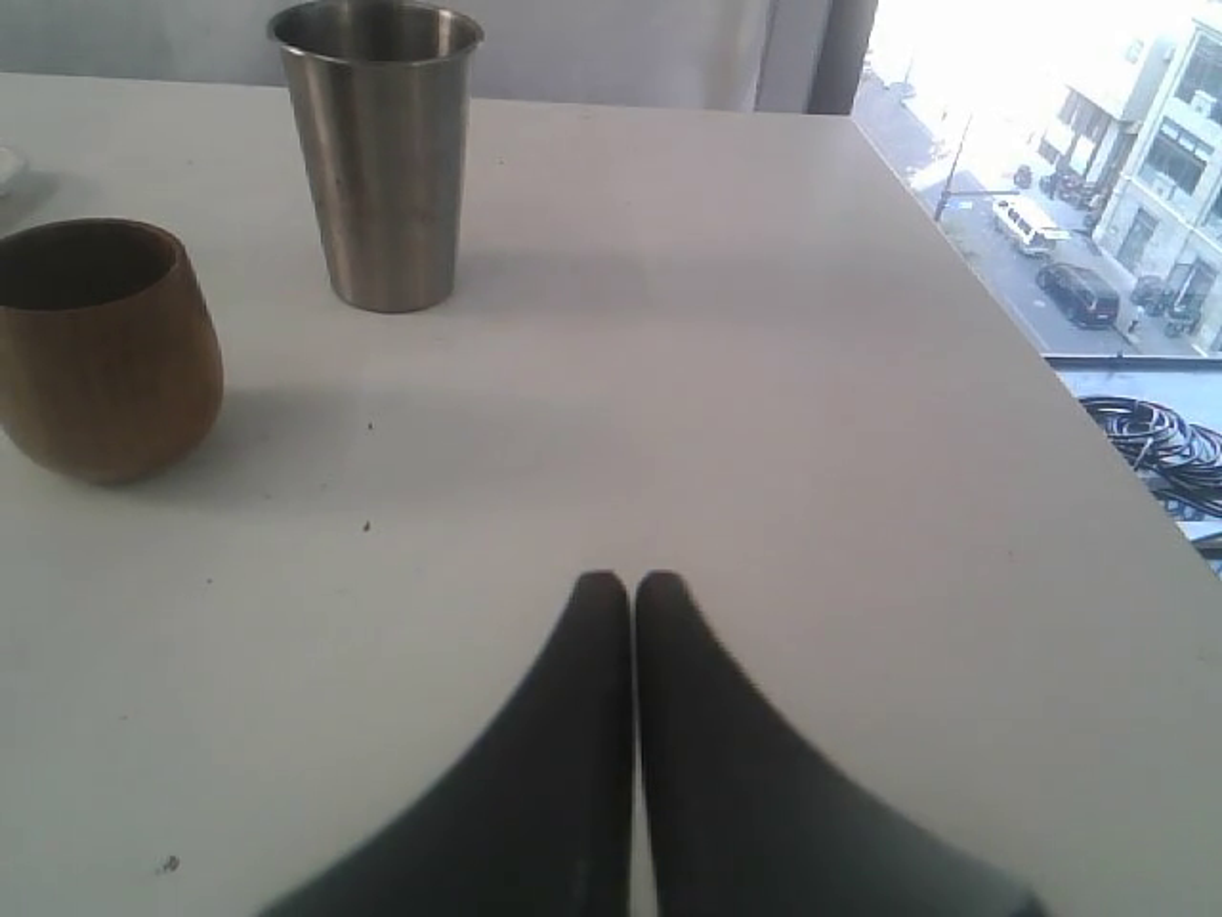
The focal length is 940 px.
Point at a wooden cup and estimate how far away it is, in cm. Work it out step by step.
Pixel: (111, 381)
Endpoints: (111, 220), (111, 482)
Size in the image = 482 − 220 = 262 px
Actual size ≈ 9.3 cm
Distance from the camera = focal length × actual size / size in the image = 940 × 9.3 / 262 = 33.4 cm
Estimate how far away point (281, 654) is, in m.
0.291
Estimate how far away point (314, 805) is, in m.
0.254
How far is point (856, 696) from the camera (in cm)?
30.3
